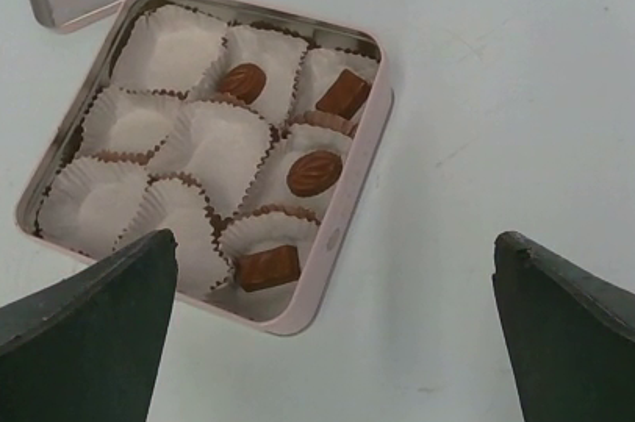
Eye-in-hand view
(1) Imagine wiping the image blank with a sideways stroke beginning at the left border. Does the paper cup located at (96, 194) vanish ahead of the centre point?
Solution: yes
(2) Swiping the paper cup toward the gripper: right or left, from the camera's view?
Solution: right
